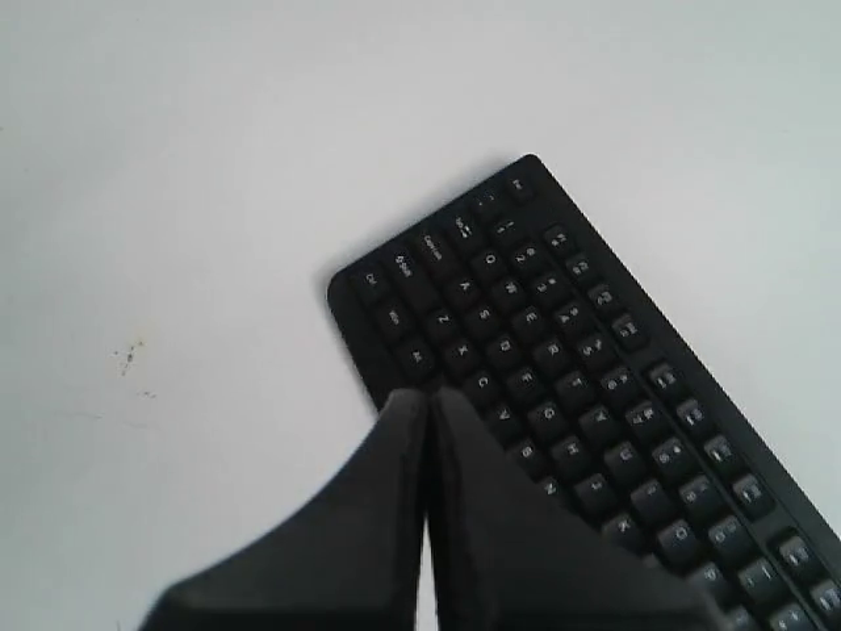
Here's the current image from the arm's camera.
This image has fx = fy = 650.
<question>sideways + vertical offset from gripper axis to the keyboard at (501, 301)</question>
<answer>4.2 centimeters to the right, 4.5 centimeters down.</answer>
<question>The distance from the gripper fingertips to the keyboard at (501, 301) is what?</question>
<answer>~20.9 centimeters.</answer>
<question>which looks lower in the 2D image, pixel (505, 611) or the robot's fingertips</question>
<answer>Pixel (505, 611).</answer>
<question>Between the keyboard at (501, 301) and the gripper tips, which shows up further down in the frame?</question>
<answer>The gripper tips.</answer>
